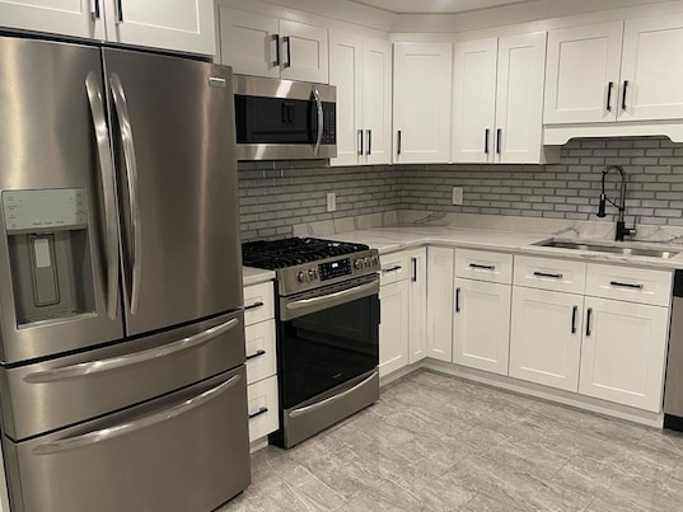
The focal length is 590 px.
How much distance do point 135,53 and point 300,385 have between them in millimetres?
1703

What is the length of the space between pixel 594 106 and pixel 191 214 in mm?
2429

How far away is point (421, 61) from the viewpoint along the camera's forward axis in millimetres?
3841

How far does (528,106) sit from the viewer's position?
11.8 ft

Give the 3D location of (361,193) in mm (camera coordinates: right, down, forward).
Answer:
(149, -452, 4272)

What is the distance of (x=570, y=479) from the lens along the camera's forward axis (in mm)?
2636

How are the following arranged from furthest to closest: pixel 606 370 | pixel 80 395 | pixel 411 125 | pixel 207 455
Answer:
pixel 411 125
pixel 606 370
pixel 207 455
pixel 80 395

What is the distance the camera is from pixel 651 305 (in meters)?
2.98

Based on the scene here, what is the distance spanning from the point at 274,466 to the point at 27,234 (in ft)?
5.21

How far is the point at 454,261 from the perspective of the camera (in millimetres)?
3692

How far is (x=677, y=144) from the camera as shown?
3.36m

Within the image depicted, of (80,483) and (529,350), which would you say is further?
(529,350)

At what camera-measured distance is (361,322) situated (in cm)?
326

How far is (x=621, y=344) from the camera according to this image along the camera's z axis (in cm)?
311

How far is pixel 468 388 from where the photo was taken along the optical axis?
12.2 ft

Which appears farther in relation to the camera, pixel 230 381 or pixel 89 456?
pixel 230 381

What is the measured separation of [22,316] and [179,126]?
0.81 meters

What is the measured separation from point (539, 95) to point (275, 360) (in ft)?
7.33

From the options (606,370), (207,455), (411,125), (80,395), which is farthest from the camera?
(411,125)

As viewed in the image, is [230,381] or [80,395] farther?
[230,381]

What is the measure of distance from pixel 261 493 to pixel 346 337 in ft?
3.04

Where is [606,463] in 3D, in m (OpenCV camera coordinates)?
(1.27, 0.99, 2.77)

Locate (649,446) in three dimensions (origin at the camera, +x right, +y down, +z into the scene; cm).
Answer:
(156, 97, 292)
